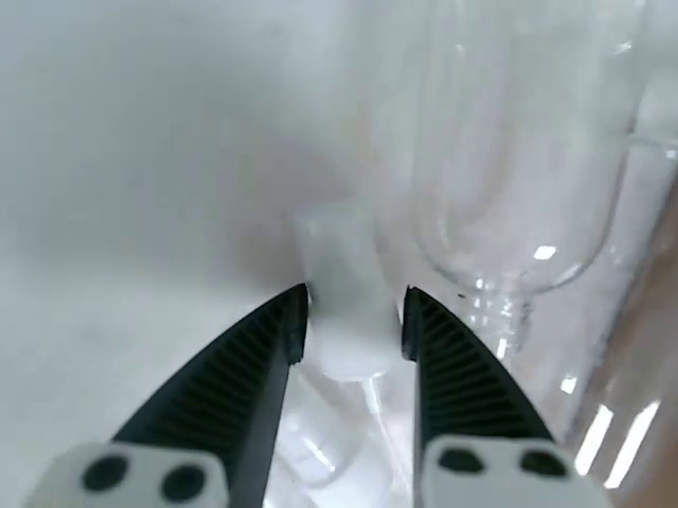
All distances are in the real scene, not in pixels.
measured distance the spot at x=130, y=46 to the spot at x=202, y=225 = 48 mm
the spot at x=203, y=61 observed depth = 124 mm
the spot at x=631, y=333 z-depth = 167 mm
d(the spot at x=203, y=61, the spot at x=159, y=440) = 91 mm
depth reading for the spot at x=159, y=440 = 85 mm
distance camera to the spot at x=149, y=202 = 130 mm
